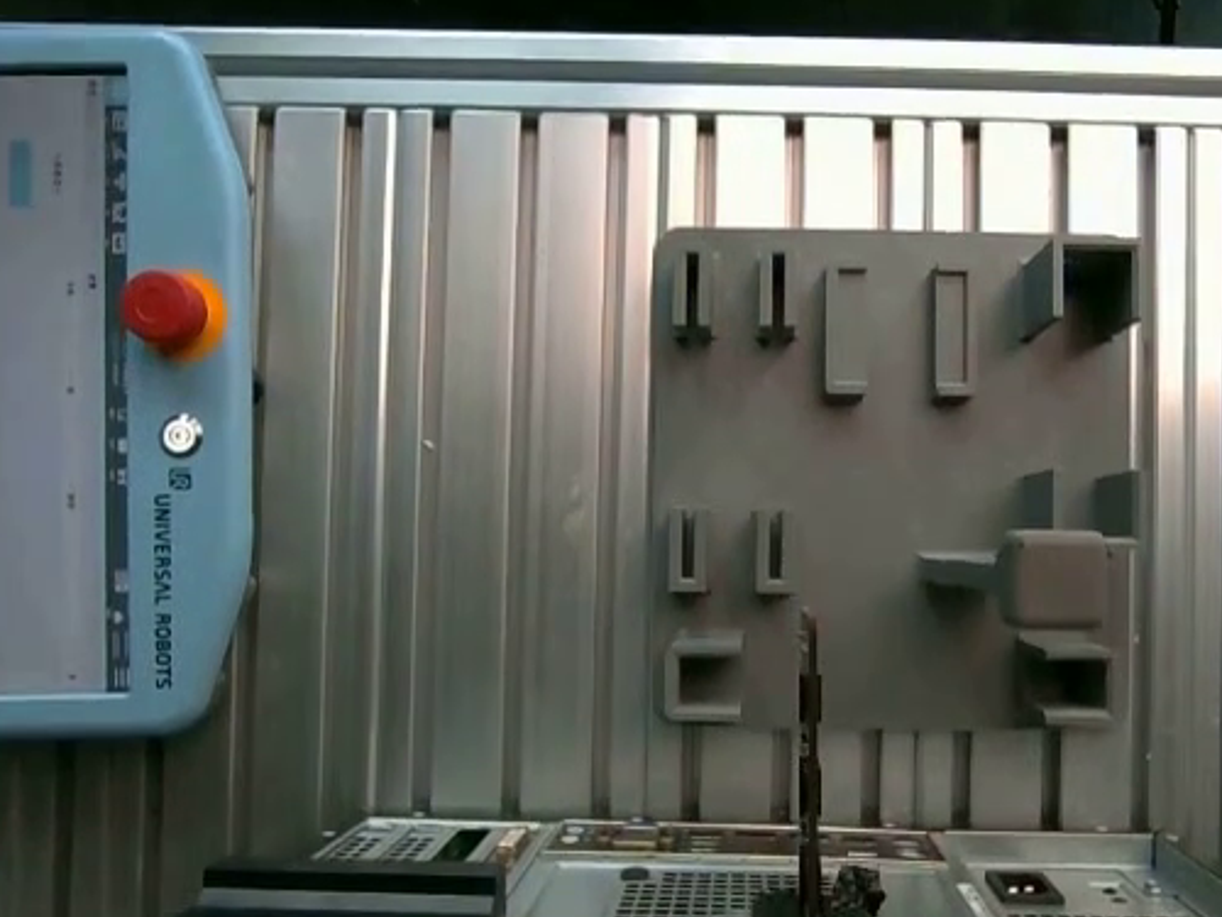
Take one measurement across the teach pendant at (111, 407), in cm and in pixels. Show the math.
True span ≈ 28.8 cm
Endpoints: (111, 30), (111, 734)
Span in the image = 734 − 30 = 704 px
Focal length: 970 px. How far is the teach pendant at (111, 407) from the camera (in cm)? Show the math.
Distance = focal length × true span / span in the image = 970 × 28.8 / 704 = 39.7 cm
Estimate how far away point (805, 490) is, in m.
0.419
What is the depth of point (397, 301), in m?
0.427
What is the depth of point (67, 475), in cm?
39.6
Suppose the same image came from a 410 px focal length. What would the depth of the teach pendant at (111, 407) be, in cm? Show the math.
Distance = focal length × true span / span in the image = 410 × 28.8 / 704 = 16.8 cm
